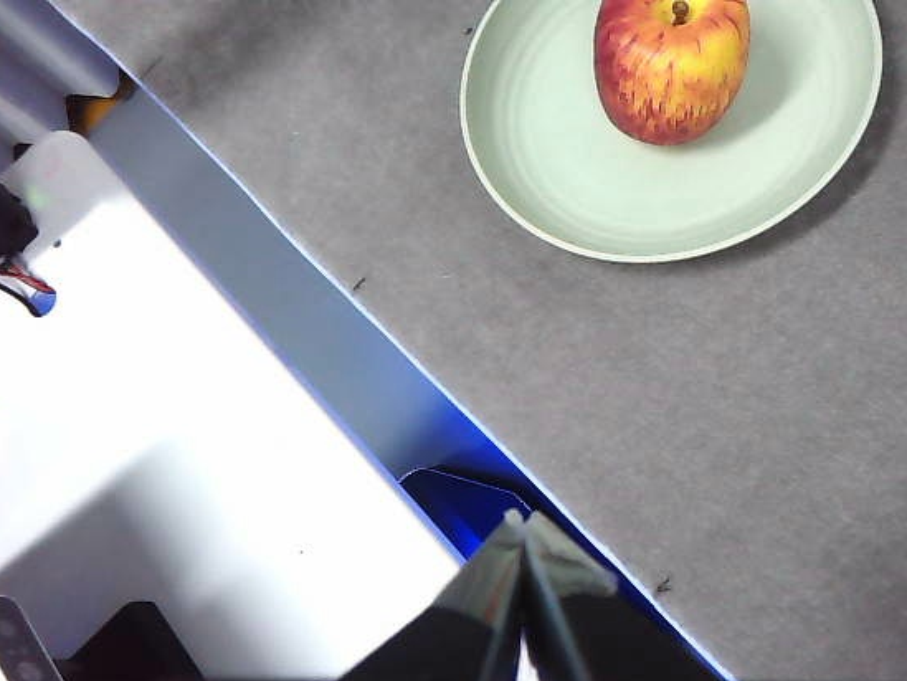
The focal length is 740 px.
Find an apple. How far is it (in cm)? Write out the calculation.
Pixel: (668, 57)
Edges: (595, 72), (744, 72)
Span in the image = 744 - 595 = 149 px
Physical span ≈ 6.5 cm
Distance from the camera = focal length * physical span / span in the image = 740 * 6.5 / 149 = 32.3 cm
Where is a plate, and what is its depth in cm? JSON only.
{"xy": [602, 194], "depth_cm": 37.8}
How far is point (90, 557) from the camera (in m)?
0.390
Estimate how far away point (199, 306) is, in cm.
41.6
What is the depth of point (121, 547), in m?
0.387
